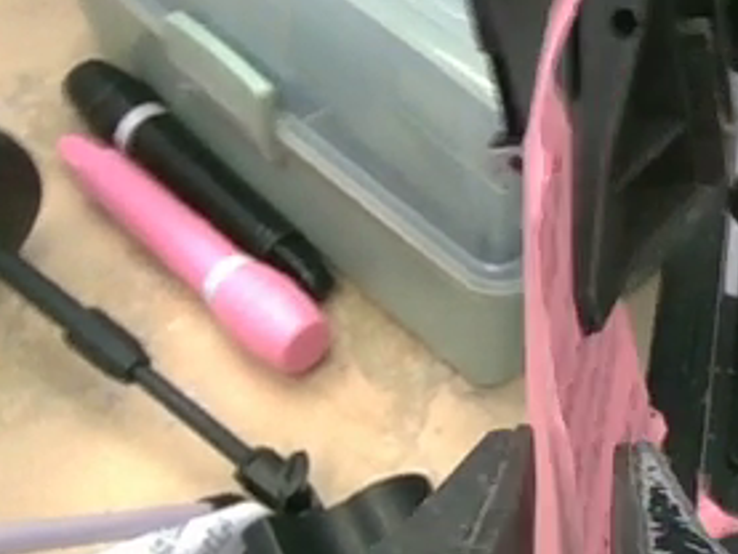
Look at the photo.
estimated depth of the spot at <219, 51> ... 64.6 centimetres
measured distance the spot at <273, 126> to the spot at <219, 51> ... 4.8 centimetres
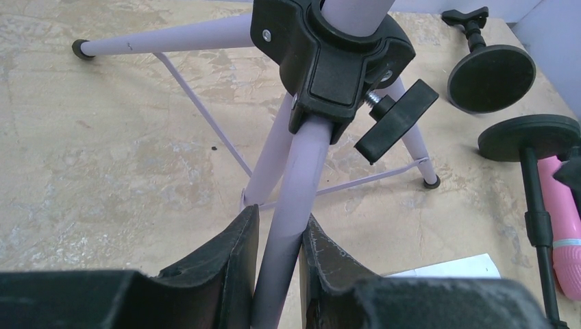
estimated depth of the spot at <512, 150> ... 40.9 centimetres
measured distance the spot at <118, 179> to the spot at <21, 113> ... 11.1 centimetres
